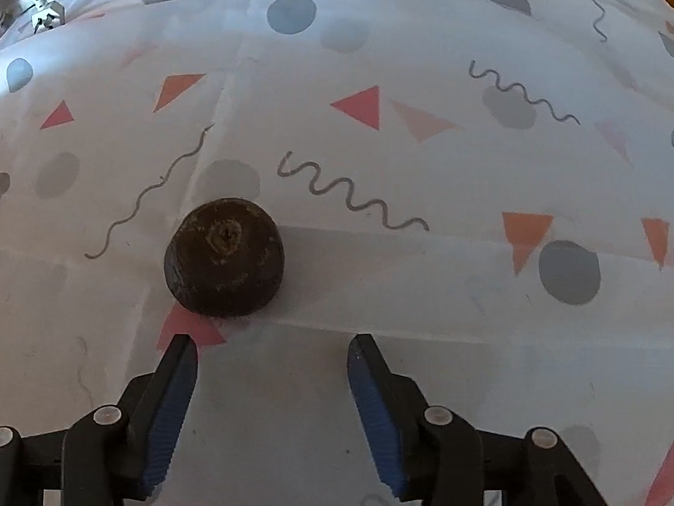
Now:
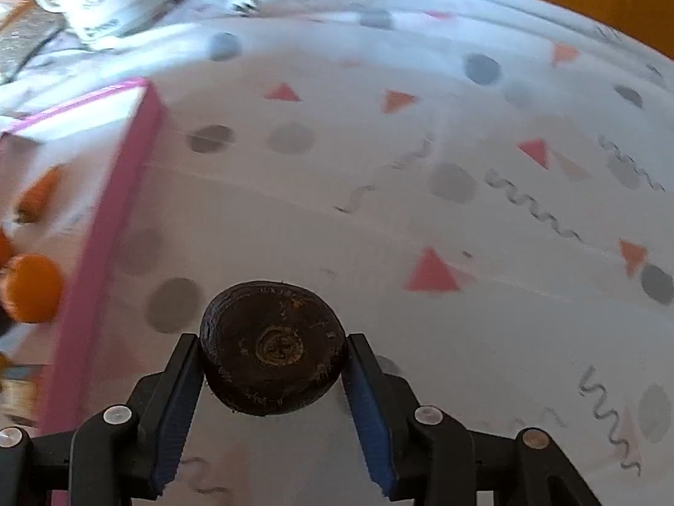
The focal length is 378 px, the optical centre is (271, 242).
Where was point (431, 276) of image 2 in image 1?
[185, 330]
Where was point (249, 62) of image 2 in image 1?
[36, 87]
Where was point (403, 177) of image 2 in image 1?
[163, 194]
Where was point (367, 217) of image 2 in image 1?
[117, 262]
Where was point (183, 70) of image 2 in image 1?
out of view
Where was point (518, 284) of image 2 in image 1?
[317, 324]
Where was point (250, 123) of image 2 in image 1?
[25, 163]
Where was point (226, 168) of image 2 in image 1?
[0, 226]
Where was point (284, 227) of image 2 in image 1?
[40, 290]
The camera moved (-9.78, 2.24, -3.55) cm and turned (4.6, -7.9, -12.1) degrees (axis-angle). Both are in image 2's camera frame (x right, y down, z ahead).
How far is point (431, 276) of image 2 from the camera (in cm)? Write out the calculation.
In image 1: (185, 330)
Lens distortion: too large to triangulate
Depth ≈ 17.2 cm
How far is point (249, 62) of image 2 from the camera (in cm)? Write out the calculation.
In image 1: (36, 87)
Lens distortion: too large to triangulate
Depth ≈ 29.4 cm
